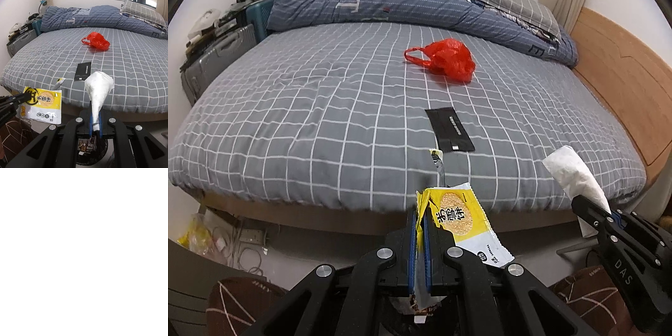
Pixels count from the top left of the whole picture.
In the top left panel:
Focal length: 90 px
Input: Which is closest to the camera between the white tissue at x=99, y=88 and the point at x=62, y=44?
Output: Pretty sure it's the white tissue at x=99, y=88.
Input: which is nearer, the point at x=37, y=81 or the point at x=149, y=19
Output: The point at x=37, y=81 is closer to the camera.
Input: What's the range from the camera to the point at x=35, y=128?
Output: Approximately 698 millimetres.
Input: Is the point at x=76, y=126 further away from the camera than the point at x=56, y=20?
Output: no
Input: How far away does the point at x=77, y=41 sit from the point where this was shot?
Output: About 584 millimetres.
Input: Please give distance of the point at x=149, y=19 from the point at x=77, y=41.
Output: Looks like 966 millimetres.
